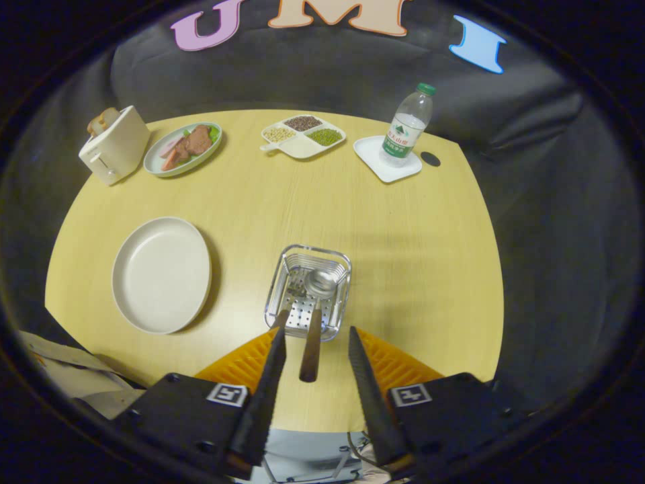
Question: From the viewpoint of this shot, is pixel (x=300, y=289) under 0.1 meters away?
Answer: no

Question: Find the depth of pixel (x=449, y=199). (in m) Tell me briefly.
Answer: About 0.407 meters.

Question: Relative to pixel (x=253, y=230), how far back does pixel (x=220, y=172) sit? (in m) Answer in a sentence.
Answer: That's about 0.053 meters.

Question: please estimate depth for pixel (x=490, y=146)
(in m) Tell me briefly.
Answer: Estimated at 0.500 meters.

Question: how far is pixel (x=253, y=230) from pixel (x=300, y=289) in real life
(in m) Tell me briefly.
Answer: Straight line: 0.135 meters.

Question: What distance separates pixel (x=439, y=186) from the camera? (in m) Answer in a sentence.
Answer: It's 0.420 meters away.

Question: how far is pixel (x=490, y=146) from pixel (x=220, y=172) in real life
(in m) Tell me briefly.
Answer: About 0.800 meters, straight-line.

